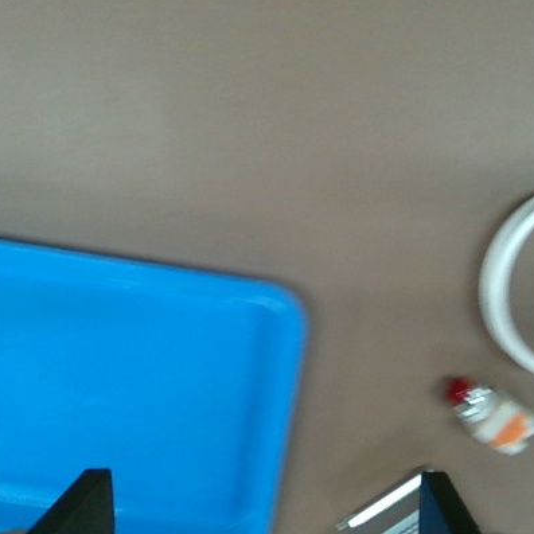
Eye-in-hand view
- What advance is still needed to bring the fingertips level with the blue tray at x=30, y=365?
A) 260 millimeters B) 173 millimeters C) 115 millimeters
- A) 260 millimeters
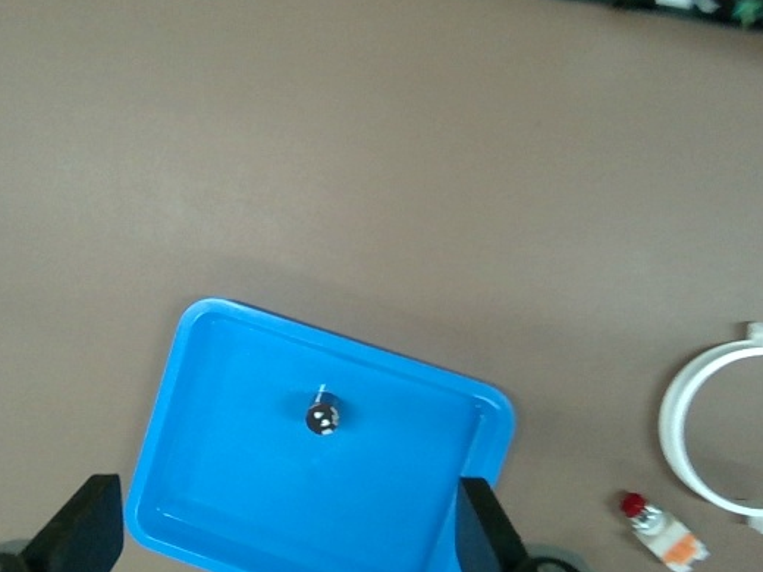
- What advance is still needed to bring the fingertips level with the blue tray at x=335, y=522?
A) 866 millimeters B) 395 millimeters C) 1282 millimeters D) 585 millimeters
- B) 395 millimeters
